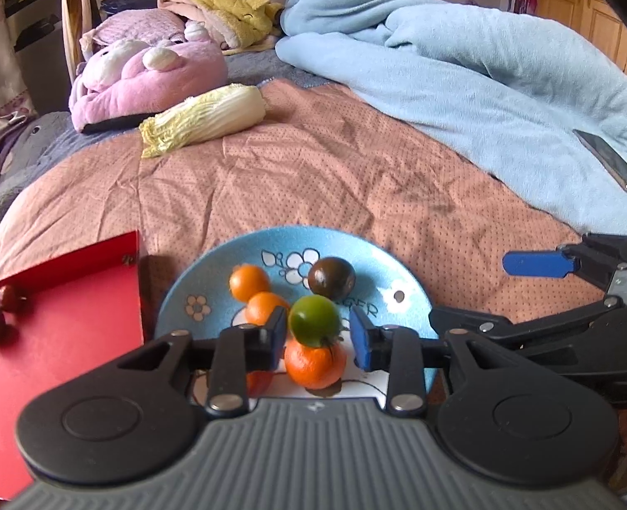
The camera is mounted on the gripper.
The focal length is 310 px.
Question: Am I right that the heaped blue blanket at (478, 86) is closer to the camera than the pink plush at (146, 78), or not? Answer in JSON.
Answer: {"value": true}

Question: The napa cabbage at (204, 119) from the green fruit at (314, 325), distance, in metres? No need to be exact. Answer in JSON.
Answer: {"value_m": 0.39}

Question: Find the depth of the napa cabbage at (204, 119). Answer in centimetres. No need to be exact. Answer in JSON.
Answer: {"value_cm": 41}

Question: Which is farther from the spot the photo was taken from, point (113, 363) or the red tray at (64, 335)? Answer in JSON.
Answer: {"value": "red tray at (64, 335)"}

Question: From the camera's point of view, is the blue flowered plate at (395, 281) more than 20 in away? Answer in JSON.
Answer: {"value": false}

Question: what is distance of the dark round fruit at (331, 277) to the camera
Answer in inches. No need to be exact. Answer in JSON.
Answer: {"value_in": 9}

